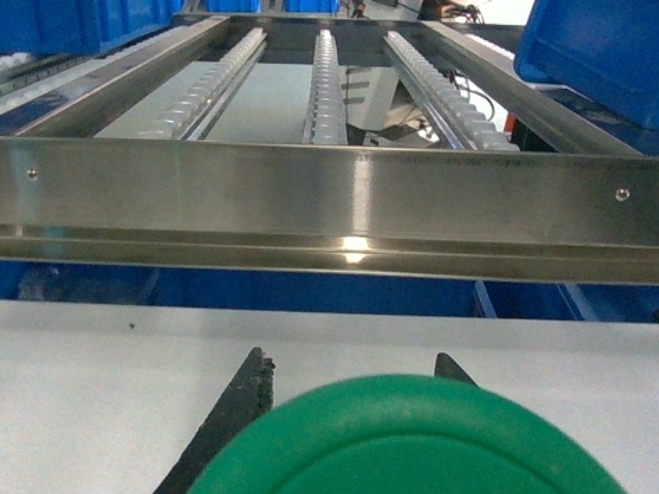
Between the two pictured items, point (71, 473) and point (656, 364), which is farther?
point (656, 364)

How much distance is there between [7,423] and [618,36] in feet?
1.799

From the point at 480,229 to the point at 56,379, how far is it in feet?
1.088

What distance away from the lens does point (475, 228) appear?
391 millimetres

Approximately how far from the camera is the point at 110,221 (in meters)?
0.382

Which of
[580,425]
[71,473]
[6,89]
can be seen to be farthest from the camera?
[6,89]

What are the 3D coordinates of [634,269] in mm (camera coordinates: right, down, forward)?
(223, 17, 421)

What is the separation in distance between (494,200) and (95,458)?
0.318 meters

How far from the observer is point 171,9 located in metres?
1.096

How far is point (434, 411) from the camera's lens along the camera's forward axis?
7.6 centimetres

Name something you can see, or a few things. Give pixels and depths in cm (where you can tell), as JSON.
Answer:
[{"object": "green button", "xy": [411, 483], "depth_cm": 6.9}, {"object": "steel shelf rail", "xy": [289, 206]}]

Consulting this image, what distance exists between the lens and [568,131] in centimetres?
49.6

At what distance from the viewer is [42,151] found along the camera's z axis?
0.359 m

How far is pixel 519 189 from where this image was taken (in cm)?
37.9

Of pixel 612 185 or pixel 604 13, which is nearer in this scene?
pixel 612 185

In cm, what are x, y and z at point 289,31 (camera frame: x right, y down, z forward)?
(-8.4, -44.7, 114.7)

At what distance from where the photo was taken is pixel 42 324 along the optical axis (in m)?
0.457

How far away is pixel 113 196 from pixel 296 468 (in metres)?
0.343
